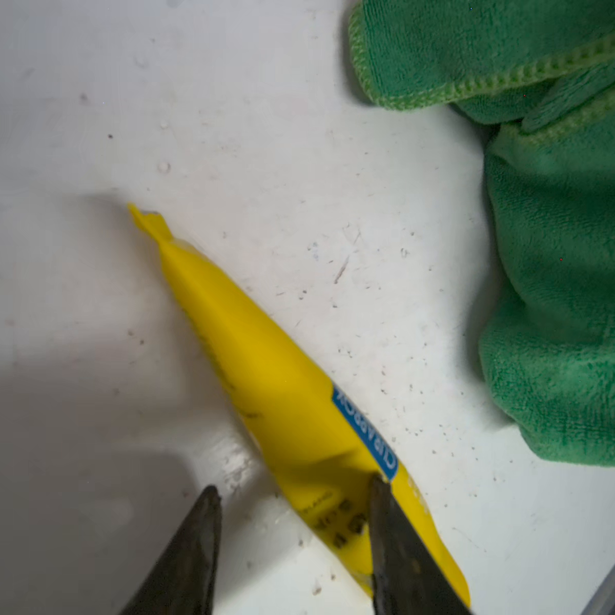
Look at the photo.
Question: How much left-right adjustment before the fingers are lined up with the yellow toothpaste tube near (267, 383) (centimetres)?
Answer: left 0.6 centimeters

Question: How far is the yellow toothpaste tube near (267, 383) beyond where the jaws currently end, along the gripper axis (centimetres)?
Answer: 0.8 centimeters

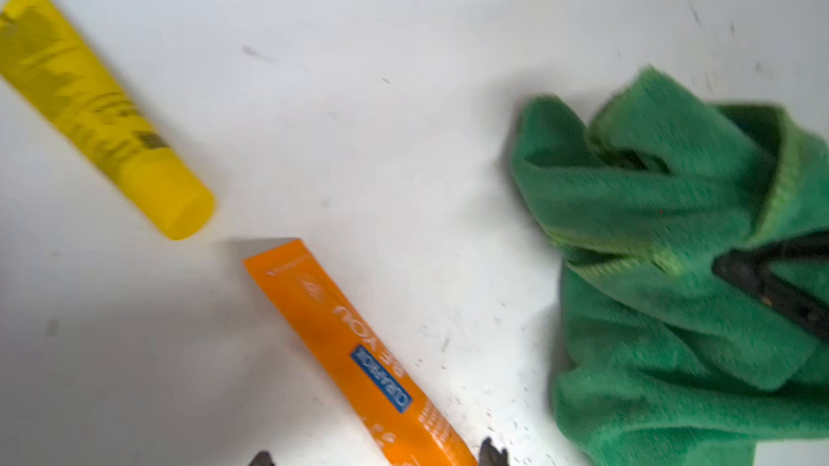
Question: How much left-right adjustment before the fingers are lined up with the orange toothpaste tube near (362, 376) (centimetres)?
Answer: left 0.5 centimeters

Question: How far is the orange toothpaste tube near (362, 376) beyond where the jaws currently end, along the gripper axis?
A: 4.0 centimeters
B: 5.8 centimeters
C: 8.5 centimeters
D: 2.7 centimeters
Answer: B

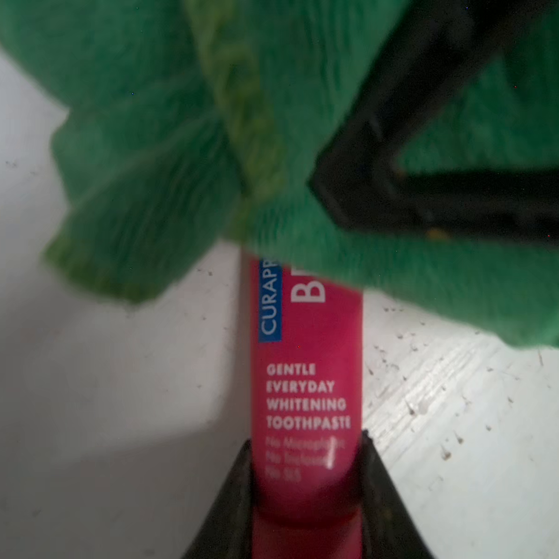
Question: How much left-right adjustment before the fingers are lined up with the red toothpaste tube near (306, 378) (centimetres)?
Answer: right 0.1 centimeters

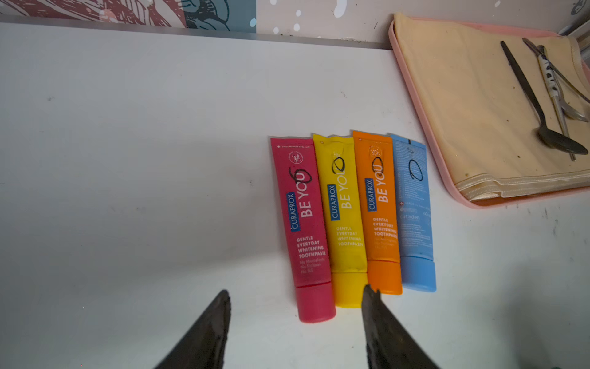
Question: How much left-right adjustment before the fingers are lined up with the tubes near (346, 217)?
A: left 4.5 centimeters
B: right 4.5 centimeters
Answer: B

